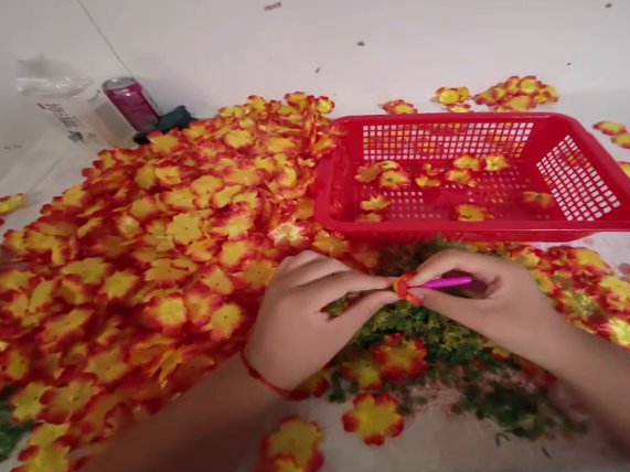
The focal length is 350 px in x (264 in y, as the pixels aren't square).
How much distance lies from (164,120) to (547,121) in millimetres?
630

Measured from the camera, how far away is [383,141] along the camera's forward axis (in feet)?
1.842

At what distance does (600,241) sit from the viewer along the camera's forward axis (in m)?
0.410

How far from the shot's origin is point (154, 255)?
409 mm

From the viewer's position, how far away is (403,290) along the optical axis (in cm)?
28.2

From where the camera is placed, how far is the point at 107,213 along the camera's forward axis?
44.7cm

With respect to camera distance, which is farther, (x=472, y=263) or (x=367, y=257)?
(x=367, y=257)

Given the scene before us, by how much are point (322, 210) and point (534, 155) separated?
0.356 metres

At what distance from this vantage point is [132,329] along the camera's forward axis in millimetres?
392

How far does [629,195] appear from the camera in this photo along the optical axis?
1.111 ft

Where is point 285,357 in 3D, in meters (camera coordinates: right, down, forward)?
(-0.021, 0.125, 0.297)

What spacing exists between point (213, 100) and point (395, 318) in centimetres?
60.7

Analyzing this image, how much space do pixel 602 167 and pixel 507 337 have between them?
29.9 cm

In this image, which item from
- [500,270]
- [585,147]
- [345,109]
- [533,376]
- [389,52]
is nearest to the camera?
[500,270]

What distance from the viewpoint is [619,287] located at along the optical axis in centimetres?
36.2

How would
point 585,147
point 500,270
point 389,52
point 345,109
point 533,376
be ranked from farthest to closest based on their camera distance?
point 345,109 > point 389,52 > point 585,147 > point 533,376 > point 500,270

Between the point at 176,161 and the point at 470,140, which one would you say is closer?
the point at 176,161

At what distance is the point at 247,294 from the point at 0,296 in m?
0.291

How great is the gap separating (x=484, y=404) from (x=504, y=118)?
0.456 meters

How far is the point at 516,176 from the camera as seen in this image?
0.483 meters

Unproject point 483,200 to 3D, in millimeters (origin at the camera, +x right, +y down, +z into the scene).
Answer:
(239, -66, 464)

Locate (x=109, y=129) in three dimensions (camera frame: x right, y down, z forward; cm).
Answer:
(-34.8, -24.5, 59.8)
